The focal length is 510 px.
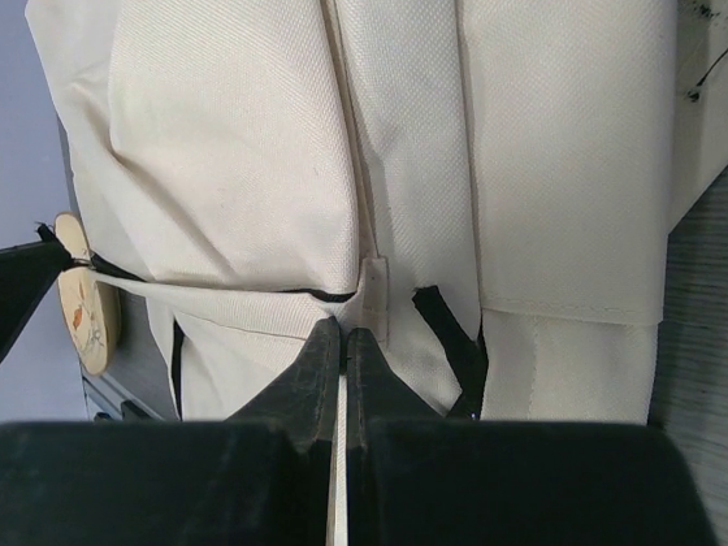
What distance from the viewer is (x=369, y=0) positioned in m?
0.126

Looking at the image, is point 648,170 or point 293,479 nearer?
point 293,479

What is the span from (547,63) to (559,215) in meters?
0.038

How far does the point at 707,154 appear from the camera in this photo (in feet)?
0.424

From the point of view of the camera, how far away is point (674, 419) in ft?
0.507

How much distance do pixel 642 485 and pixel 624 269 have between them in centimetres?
11.2

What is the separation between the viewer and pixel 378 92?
0.132m

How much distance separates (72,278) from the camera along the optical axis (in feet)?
2.099

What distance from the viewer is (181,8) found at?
0.148 metres

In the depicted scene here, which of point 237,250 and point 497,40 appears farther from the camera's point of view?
point 237,250

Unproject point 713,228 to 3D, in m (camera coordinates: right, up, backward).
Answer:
(0.095, 0.012, -0.139)

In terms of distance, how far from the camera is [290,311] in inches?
6.43

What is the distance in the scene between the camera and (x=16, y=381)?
2.256ft

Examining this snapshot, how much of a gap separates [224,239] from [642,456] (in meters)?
0.165

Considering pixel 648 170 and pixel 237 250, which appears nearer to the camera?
pixel 648 170

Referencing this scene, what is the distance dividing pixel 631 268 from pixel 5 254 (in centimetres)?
28.9

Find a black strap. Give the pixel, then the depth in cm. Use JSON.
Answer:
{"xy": [451, 333], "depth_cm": 15.1}

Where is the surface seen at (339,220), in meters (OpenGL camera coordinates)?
(-0.007, 0.014, -0.140)
